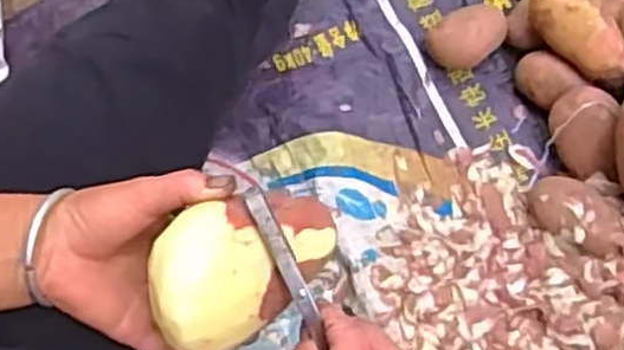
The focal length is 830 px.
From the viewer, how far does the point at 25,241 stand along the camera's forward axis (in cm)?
45.9

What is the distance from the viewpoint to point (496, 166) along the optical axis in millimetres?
833

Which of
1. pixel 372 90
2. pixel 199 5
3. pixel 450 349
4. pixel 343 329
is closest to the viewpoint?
pixel 343 329

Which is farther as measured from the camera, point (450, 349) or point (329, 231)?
point (450, 349)

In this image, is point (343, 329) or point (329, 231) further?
point (329, 231)

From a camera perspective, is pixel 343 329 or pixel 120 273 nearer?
pixel 343 329

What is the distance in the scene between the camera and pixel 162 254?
0.44m

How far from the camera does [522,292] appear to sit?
2.597 ft

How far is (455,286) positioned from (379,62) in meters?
0.24

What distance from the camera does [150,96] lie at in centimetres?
57.8

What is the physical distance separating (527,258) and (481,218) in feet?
0.20

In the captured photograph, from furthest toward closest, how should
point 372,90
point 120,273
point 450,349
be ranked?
point 372,90
point 450,349
point 120,273

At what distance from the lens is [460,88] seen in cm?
86.4

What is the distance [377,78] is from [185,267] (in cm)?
46.6

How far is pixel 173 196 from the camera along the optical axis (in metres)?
0.47

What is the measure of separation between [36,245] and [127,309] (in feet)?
0.23

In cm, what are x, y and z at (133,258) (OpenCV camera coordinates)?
(-10.8, 5.0, 49.9)

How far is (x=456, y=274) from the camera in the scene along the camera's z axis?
2.633 feet

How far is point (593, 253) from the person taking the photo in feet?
2.57

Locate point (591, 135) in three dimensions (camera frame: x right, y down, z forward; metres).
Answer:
(0.265, -0.037, 0.785)

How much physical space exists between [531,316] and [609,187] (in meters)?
0.14

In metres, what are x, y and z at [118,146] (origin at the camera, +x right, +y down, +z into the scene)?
(-0.130, -0.019, 0.559)

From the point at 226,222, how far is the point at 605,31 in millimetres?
490
